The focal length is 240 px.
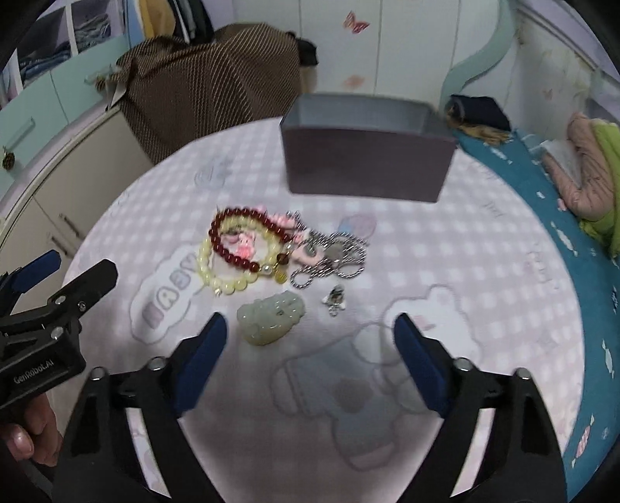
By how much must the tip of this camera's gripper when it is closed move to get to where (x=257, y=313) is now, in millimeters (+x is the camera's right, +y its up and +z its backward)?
(-33, -1, -13)

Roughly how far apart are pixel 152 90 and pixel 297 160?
2.357 ft

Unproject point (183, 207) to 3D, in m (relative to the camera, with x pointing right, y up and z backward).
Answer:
(-0.129, 0.045, -0.217)

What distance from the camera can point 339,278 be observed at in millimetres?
162

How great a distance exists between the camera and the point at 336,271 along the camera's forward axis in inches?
6.46

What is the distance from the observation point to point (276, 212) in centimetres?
20.3

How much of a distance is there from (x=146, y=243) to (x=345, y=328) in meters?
0.195

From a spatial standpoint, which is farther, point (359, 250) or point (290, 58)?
point (290, 58)

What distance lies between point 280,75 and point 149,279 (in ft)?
2.631

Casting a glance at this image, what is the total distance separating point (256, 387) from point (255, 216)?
0.408 feet

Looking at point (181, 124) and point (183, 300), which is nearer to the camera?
point (183, 300)

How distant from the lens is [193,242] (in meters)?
0.189

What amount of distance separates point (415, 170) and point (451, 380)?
0.164 m

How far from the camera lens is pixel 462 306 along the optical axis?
141 millimetres

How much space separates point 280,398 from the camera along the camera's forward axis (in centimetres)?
11.7

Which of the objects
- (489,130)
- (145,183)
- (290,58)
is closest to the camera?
(145,183)

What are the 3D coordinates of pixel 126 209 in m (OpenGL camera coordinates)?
(-0.226, 0.052, -0.229)

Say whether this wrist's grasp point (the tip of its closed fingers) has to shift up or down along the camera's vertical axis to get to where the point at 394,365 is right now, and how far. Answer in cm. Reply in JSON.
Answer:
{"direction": "down", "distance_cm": 3.0}

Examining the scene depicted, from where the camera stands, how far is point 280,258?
159 millimetres

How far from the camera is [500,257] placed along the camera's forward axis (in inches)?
6.31

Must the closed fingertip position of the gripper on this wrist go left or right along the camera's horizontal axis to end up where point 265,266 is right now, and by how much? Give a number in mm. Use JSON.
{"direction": "left", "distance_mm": 30}

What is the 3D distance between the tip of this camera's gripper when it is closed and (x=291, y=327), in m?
0.020

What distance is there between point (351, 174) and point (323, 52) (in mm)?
1215

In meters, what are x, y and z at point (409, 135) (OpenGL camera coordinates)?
(0.074, 0.087, -0.151)

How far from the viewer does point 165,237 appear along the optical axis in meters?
0.195

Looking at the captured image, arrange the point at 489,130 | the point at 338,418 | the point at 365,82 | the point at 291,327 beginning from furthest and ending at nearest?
the point at 365,82, the point at 489,130, the point at 291,327, the point at 338,418
